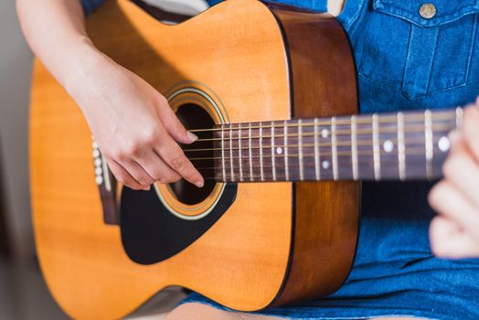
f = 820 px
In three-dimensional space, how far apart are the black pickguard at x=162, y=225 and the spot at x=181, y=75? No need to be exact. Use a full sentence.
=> distance from the black pickguard at x=162, y=225 to the spot at x=181, y=75 is roughly 16 centimetres
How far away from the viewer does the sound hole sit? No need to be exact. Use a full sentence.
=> From where the picture was taken, the sound hole is about 84 centimetres away.
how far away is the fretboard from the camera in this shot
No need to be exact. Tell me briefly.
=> From the lens, the fretboard is about 70 centimetres away.
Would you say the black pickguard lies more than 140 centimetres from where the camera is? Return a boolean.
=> false
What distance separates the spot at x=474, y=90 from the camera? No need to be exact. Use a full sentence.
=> From the viewpoint of this photo, the spot at x=474, y=90 is 78 centimetres away.
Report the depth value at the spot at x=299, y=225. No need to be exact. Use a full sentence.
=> The distance from the camera to the spot at x=299, y=225 is 75 centimetres.
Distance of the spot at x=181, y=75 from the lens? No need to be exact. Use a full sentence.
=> By my estimate, the spot at x=181, y=75 is 86 centimetres from the camera.
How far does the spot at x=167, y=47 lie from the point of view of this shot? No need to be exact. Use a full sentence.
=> The range from the camera to the spot at x=167, y=47 is 88 centimetres.
